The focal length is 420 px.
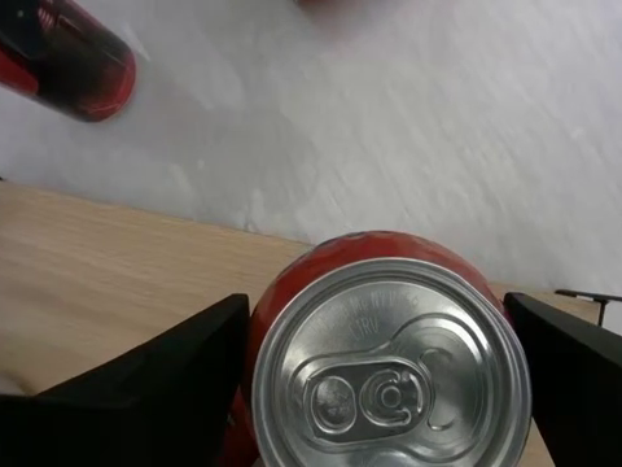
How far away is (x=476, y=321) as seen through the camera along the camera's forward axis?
78 millimetres

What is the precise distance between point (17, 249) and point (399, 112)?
0.800ft

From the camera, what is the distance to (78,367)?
0.785 feet

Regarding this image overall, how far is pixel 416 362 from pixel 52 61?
257 mm

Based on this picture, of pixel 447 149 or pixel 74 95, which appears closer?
pixel 447 149

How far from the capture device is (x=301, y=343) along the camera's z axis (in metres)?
0.08

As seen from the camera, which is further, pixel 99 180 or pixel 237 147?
pixel 99 180

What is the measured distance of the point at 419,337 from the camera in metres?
0.08

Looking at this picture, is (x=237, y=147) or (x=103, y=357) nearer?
(x=103, y=357)

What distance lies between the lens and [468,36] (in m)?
0.24

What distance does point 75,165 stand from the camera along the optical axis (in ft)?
1.00

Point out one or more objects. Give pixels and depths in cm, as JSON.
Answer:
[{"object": "upright red can", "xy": [386, 350], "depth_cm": 8.1}, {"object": "wood board", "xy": [108, 274], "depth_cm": 24.1}]

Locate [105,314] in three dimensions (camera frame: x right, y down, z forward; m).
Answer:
(-0.114, 0.045, 0.238)

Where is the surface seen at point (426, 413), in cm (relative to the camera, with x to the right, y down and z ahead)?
(2.2, 3.4, 7.9)

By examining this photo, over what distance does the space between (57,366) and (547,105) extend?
1.033 ft

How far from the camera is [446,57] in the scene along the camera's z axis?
247 mm

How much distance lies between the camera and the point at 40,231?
0.836 feet

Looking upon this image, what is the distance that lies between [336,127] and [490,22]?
0.360 feet
